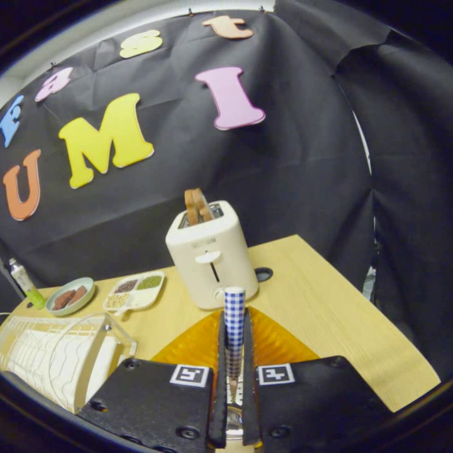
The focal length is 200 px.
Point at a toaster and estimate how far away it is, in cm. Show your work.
Location: (206, 244)
Edges: (175, 267), (246, 245)
Size in pixels = √((246 − 175)² + (267 − 245)²) = 74 px
True size ≈ 12.0 cm
Distance = focal length × true size ÷ size in pixels = 200 × 12.0 ÷ 74 = 32.4 cm
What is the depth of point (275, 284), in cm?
38.6
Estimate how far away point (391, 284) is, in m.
0.607
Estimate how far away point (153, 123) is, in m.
0.518
